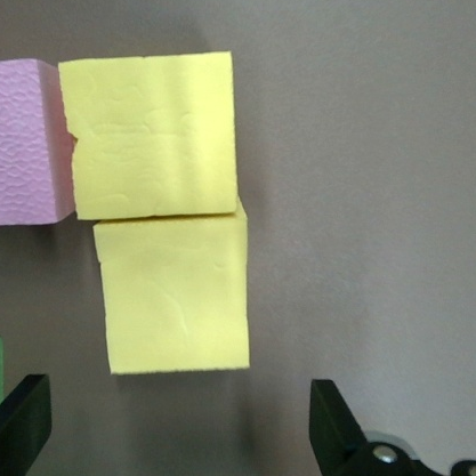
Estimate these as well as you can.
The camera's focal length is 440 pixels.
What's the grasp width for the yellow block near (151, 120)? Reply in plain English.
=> The span of the yellow block near (151, 120) from edge to edge is 5.8 cm.
